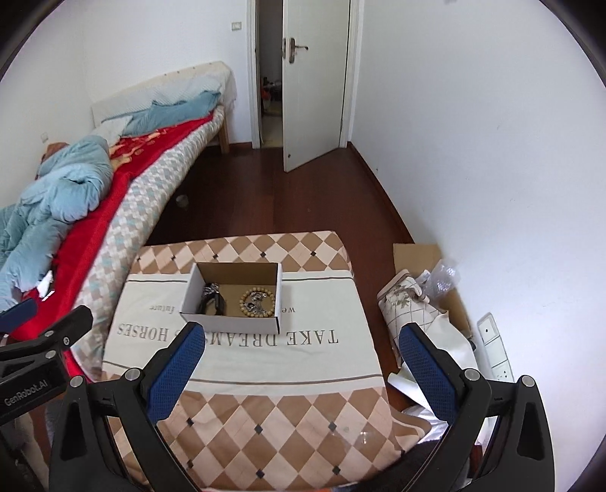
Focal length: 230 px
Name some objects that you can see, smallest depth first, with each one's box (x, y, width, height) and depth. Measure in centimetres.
1. bed: [103, 231, 328, 259], 33.4 cm
2. black wristwatch: [197, 283, 28, 33], 45.6 cm
3. beige bead bracelet: [240, 287, 35, 31], 45.8 cm
4. white cardboard box: [180, 263, 102, 72], 48.5 cm
5. bed: [13, 62, 224, 318], 58.4 cm
6. white patterned cloth: [71, 106, 154, 275], 69.8 cm
7. white patterned cloth: [377, 270, 63, 97], 74.9 cm
8. clear plastic bag: [417, 258, 43, 45], 77.9 cm
9. brown cardboard box: [393, 244, 79, 95], 85.7 cm
10. blue pillow: [123, 91, 97, 46], 137.2 cm

